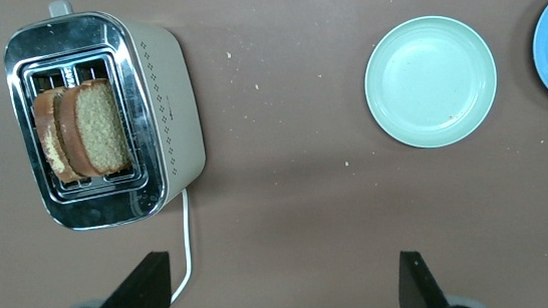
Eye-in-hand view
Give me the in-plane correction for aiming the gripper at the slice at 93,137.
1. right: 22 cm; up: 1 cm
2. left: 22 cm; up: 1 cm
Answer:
2. left: 22 cm; up: 1 cm
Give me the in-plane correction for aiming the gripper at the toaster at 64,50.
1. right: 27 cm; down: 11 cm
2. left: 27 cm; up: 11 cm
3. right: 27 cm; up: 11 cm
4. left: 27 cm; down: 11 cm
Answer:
2. left: 27 cm; up: 11 cm
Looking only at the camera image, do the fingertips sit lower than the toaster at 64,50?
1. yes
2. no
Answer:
1. yes
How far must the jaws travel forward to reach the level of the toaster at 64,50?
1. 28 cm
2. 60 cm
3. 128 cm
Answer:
1. 28 cm
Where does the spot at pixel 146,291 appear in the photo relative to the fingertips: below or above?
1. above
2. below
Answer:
2. below
